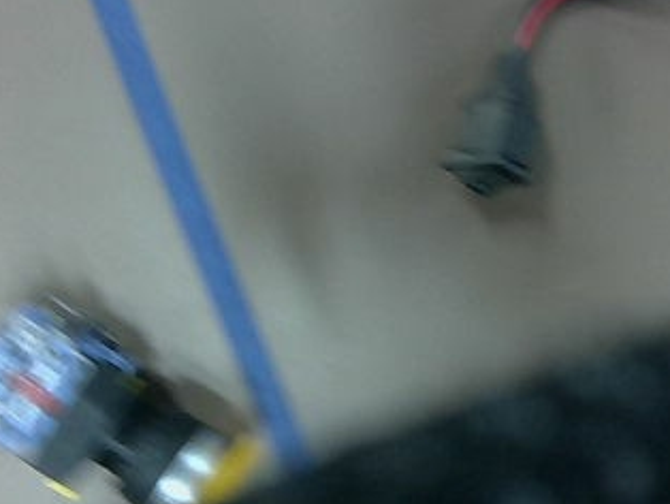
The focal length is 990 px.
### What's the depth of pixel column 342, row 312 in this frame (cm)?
~29.3 centimetres.

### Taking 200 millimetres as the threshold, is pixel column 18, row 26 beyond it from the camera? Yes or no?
Yes.

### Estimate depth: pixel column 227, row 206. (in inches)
~11.4 inches.

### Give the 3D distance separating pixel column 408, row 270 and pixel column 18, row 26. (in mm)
~129 millimetres.

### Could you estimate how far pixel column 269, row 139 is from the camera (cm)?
~28.7 centimetres.

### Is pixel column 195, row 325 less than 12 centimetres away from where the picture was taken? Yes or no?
No.

